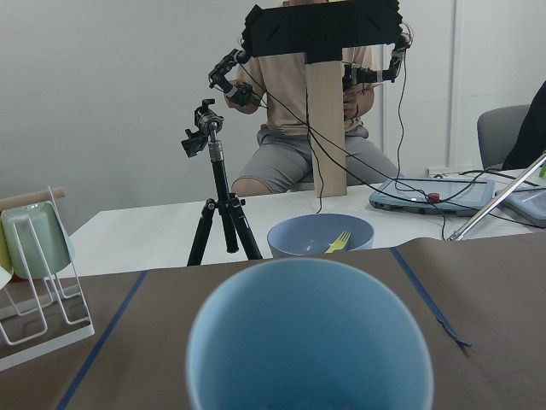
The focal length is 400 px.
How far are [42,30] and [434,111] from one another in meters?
2.317

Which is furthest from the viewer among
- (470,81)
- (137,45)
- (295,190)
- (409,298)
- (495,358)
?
(470,81)

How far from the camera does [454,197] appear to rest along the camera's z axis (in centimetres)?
101.5

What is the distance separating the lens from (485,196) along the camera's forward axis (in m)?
1.000

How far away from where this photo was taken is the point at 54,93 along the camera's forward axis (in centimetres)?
229.3

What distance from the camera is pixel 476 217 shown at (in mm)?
873

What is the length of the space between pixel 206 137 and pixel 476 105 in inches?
90.39

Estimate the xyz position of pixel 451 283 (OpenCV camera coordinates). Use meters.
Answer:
(0.232, 0.099, 0.516)

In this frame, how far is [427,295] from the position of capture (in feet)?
1.629

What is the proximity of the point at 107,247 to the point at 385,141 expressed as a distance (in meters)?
1.916

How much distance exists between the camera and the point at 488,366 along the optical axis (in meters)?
0.376

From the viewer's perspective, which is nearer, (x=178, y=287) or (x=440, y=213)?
(x=178, y=287)

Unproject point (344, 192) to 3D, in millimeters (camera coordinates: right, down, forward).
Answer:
(217, -45, 1216)

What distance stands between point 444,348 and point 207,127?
46.1 centimetres

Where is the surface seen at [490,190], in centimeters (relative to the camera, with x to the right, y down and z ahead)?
(56.9, -4.5, 104.0)

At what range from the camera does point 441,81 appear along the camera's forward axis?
238.6cm

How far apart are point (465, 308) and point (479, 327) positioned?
0.036m

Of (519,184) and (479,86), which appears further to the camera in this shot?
(479,86)

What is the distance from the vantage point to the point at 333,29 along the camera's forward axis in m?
1.069

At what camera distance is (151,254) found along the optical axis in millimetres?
958

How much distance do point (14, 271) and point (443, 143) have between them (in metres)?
2.503

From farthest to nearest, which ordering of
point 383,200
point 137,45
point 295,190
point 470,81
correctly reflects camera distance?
point 470,81 → point 137,45 → point 295,190 → point 383,200

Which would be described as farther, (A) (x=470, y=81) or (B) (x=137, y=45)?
(A) (x=470, y=81)
